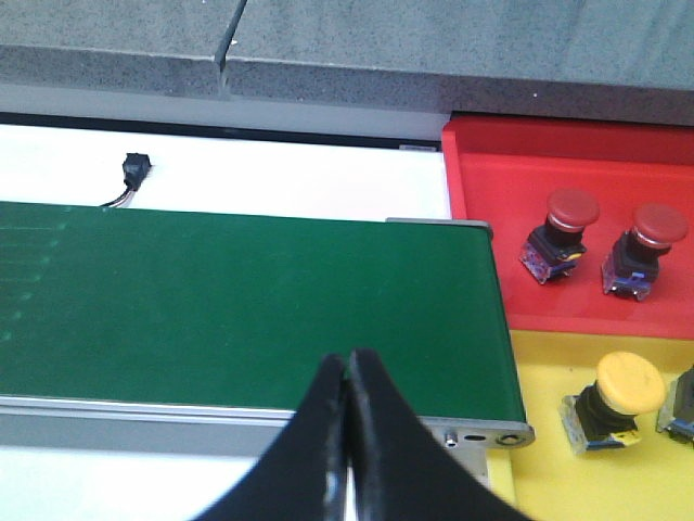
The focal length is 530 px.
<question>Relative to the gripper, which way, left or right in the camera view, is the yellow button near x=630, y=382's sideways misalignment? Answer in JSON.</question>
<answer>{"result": "right"}</answer>
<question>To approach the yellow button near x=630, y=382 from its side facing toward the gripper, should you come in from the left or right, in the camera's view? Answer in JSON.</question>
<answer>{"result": "left"}</answer>
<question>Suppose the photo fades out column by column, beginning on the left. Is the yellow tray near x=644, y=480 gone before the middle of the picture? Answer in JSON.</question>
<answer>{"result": "no"}</answer>
